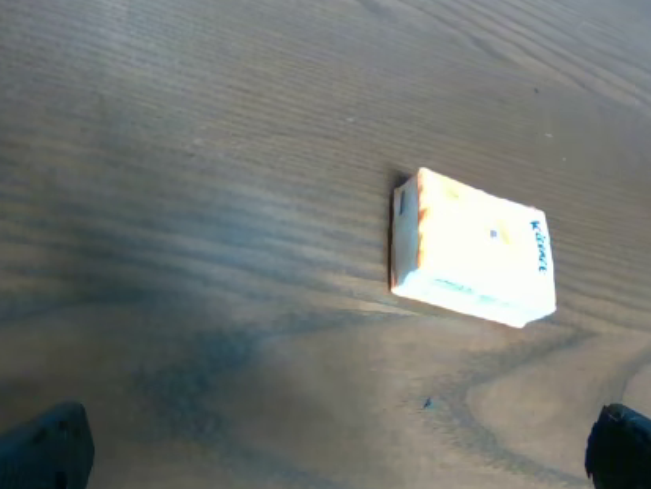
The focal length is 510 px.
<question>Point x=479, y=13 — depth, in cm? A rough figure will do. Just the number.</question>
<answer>34</answer>
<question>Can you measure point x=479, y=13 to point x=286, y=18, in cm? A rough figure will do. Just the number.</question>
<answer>15</answer>
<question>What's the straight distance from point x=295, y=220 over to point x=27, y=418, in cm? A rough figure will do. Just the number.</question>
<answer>12</answer>
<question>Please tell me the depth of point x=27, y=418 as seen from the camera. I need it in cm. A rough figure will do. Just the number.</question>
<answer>15</answer>
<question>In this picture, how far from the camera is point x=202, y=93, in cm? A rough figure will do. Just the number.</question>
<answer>22</answer>
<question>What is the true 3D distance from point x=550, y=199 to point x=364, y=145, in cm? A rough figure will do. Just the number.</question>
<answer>12</answer>
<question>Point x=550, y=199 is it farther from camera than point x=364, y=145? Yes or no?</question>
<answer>yes</answer>
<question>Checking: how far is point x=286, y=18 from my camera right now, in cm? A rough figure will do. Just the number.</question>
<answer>26</answer>
